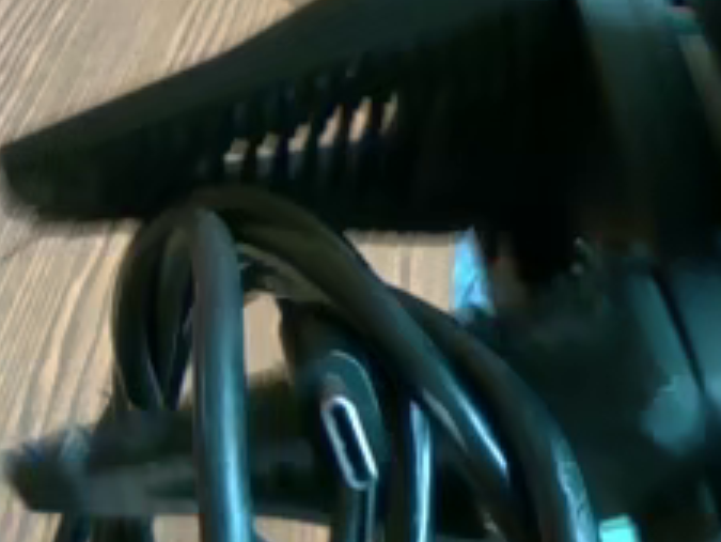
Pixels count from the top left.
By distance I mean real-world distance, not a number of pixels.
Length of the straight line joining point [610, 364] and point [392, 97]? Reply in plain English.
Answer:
Somewhere around 49mm.
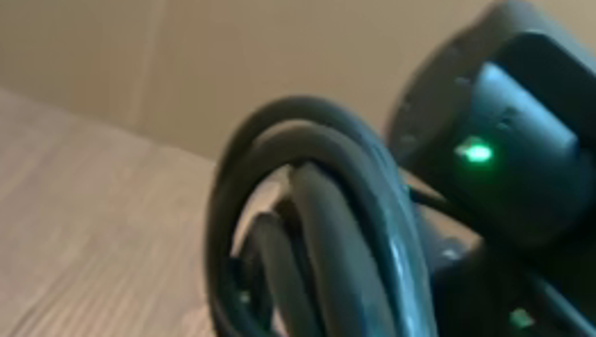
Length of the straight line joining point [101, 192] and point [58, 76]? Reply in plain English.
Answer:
Somewhere around 185mm.
